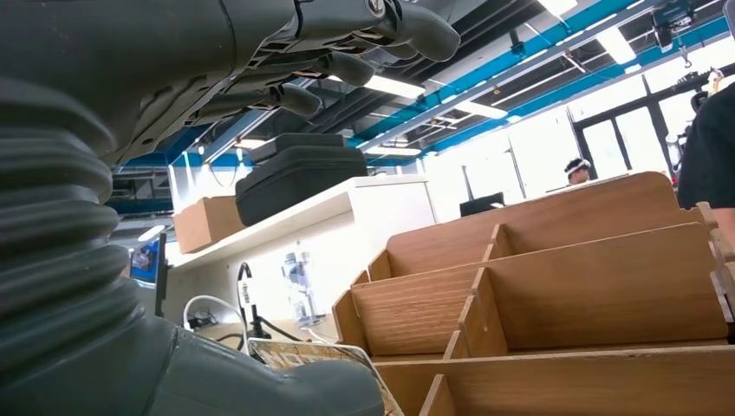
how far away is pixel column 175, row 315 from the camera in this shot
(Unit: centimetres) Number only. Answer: 135
